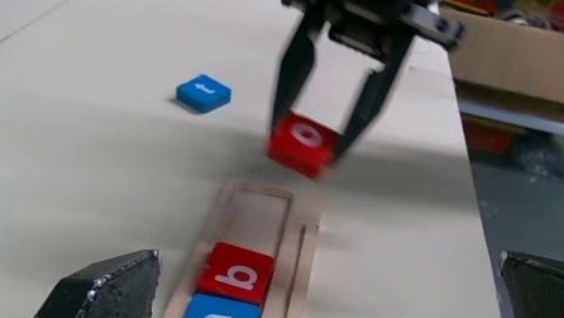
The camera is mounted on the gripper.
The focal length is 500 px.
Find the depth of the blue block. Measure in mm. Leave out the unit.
387

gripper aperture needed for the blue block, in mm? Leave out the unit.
38

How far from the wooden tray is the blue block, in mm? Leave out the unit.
138

